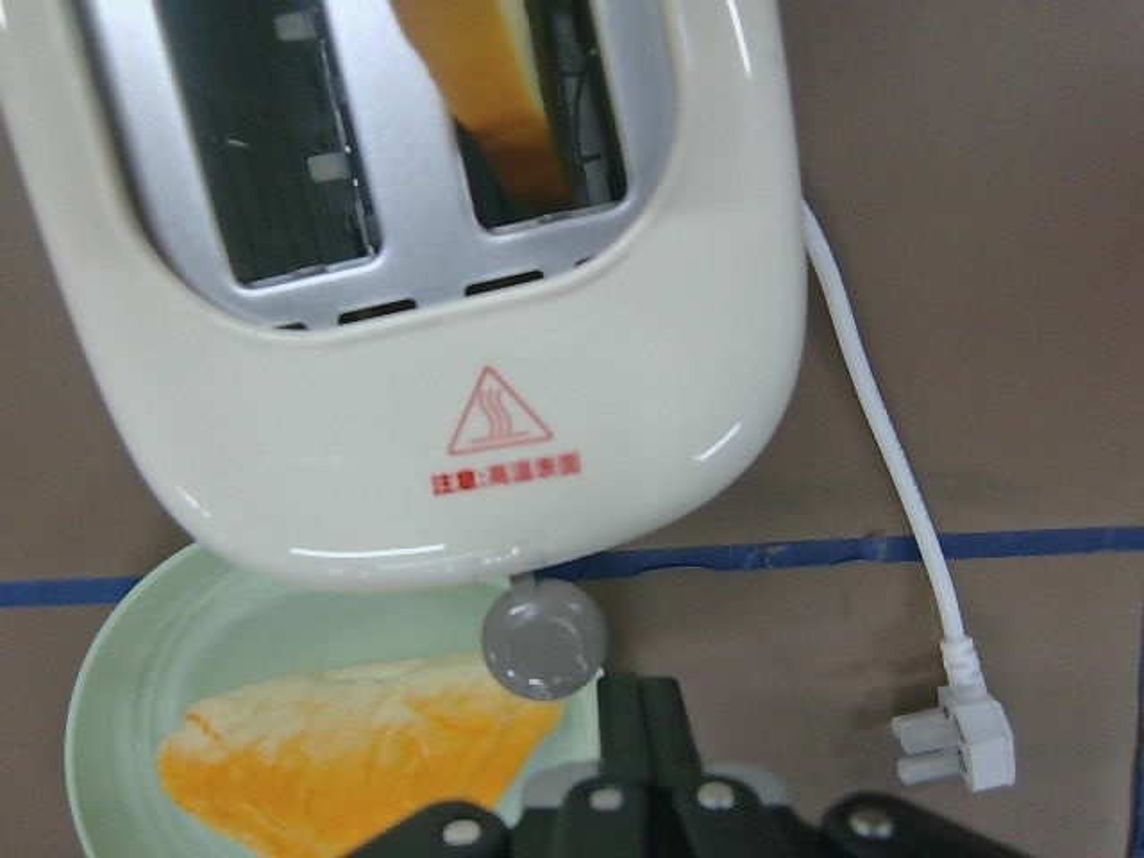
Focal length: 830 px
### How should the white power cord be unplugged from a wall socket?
Grip the plug, not the cord.

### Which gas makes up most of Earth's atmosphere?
Nitrogen makes up most of Earth's atmosphere.

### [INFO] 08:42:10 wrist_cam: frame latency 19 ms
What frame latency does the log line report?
The log line reports a frame latency of 19 ms.

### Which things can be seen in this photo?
There is a cream toaster, bread, a pale green plate, a white cord with a plug, blue tape and a dark gripper.

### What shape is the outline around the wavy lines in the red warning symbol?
The outline is a triangle.

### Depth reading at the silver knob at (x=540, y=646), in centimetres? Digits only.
16.0

